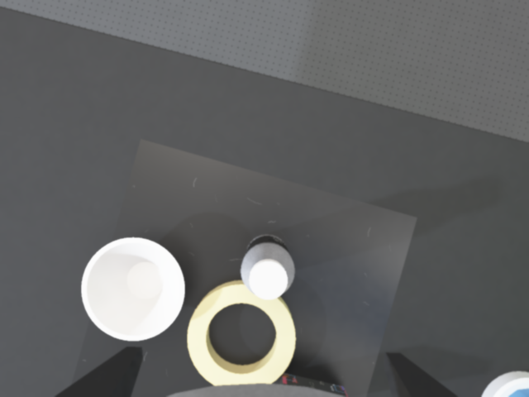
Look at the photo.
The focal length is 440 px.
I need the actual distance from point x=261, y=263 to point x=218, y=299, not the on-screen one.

14 centimeters

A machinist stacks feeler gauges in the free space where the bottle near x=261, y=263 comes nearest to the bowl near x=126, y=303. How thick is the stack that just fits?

6 centimeters

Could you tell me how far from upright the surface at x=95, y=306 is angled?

30°

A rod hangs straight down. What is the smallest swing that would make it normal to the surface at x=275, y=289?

0°

